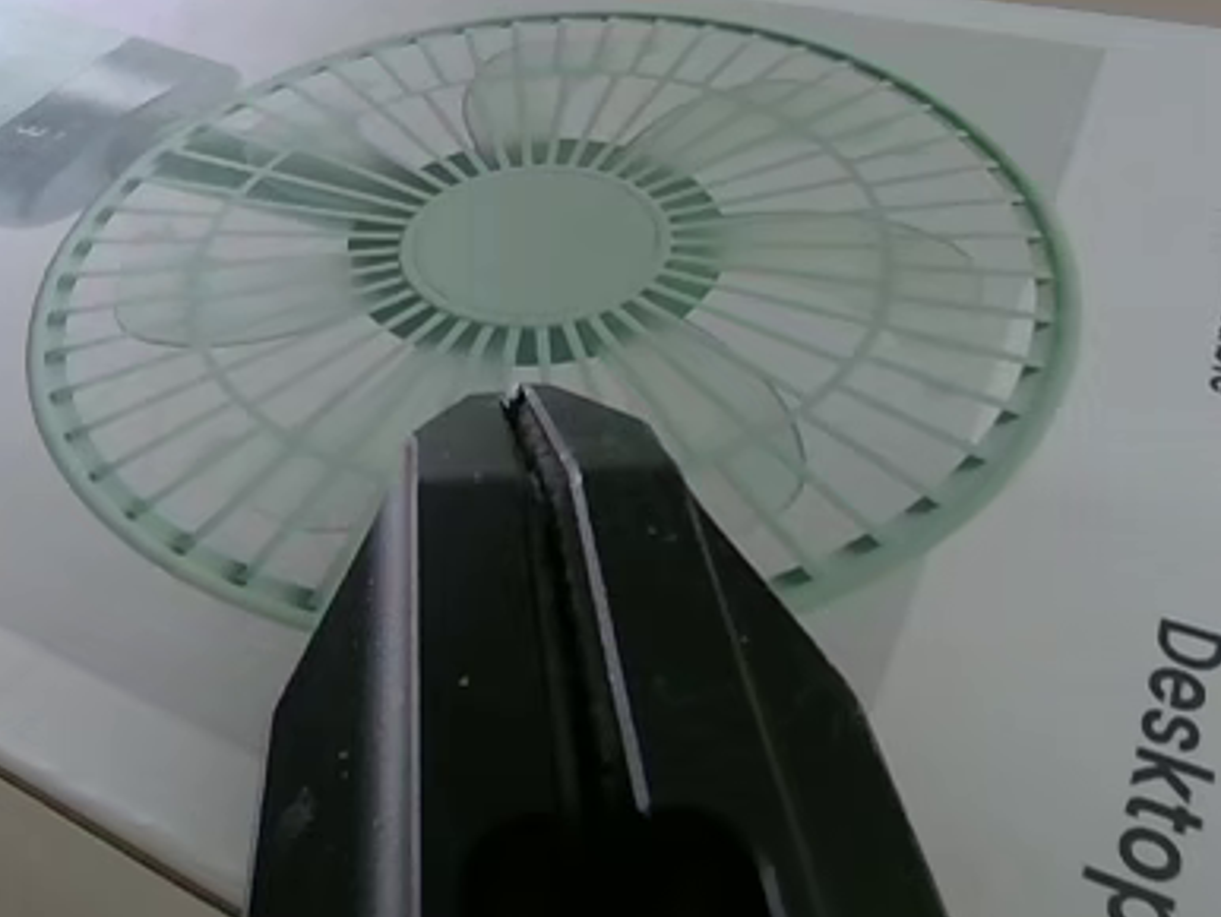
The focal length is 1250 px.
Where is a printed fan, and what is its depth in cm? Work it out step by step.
Pixel: (703, 232)
Opposite edges: (28, 336), (1068, 290)
Apparent size = sqrt((1068 - 28)**2 + (336 - 290)**2) = 1041 px
True size ~ 10.7 cm
Depth = focal length * true size / apparent size = 1250 * 10.7 / 1041 = 12.8 cm
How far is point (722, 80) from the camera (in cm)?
16.0
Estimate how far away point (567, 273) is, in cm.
13.3
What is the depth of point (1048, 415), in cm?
11.0
